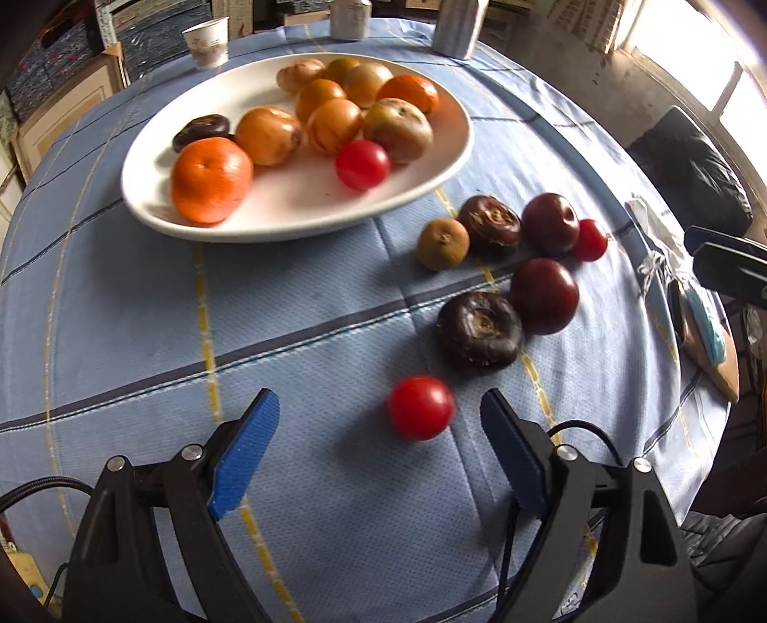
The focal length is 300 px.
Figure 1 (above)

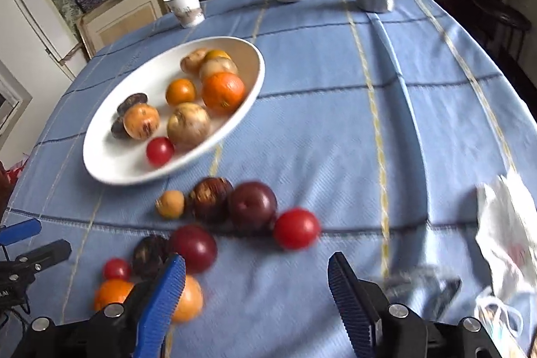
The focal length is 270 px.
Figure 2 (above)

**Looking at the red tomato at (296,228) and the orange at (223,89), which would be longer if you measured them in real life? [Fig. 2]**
the orange

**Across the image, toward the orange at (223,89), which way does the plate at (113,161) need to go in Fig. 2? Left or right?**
right

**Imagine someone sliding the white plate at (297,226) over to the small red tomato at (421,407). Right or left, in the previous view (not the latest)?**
right

